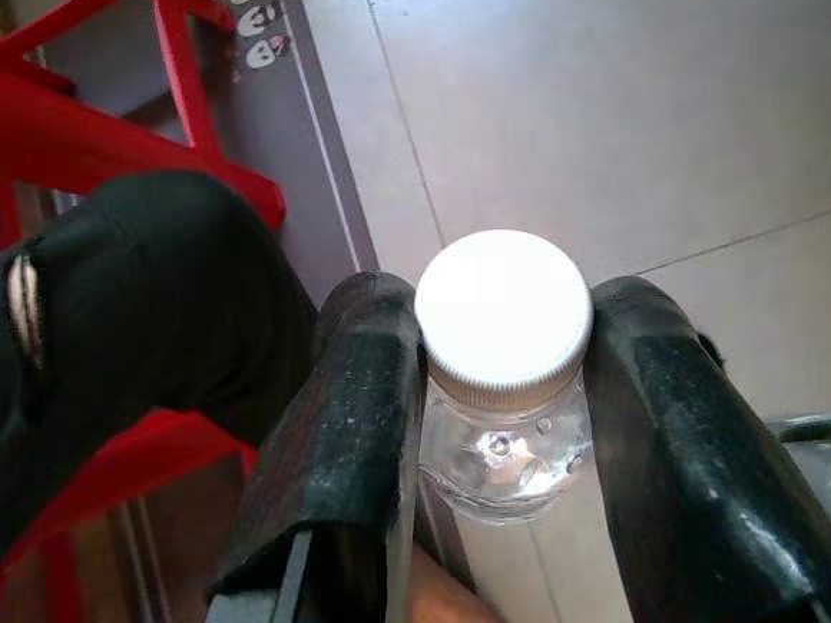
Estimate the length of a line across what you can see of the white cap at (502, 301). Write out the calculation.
Real size ≈ 3.0 cm
Edge pixels: (485, 232), (528, 406)
Size in pixels = √((528 − 485)² + (406 − 232)²) = 179 px
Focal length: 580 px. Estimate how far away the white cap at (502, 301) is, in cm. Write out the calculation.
Distance = focal length × real size / size in pixels = 580 × 3.0 / 179 = 9.7 cm
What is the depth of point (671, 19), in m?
0.65
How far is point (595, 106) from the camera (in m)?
0.67
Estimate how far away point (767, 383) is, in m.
0.59
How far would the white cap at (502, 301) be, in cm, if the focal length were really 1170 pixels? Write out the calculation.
Distance = focal length × real size / size in pixels = 1170 × 3.0 / 179 = 19.6 cm
